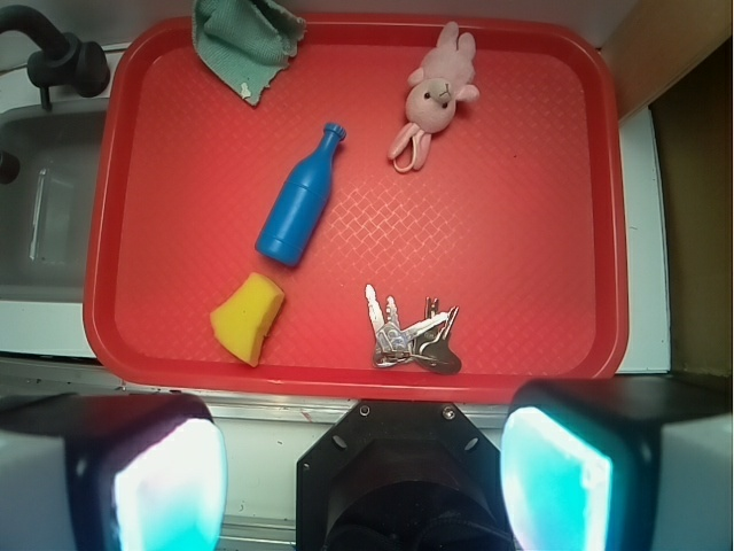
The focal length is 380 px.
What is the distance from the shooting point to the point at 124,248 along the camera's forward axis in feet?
1.002

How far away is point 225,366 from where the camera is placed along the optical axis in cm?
29.0

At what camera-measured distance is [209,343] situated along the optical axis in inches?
11.66

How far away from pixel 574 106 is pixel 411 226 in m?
0.175

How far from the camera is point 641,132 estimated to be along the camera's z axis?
0.307 m

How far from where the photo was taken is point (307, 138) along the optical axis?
308 millimetres

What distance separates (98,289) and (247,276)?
0.391 feet

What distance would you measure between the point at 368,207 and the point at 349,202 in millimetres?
16

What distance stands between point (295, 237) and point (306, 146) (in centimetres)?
8.2

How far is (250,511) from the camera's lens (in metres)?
0.291

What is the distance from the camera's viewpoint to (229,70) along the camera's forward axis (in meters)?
0.307

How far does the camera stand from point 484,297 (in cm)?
29.3

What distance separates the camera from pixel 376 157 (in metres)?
0.304

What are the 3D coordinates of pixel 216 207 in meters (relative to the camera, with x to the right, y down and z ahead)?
(-0.108, -0.060, 0.305)

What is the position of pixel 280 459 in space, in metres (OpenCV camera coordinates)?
(-0.054, 0.140, 0.293)

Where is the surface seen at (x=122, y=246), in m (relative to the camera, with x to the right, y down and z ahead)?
(-0.187, -0.029, 0.306)

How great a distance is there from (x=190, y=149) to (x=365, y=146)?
0.145 metres

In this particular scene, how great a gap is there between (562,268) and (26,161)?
479 mm
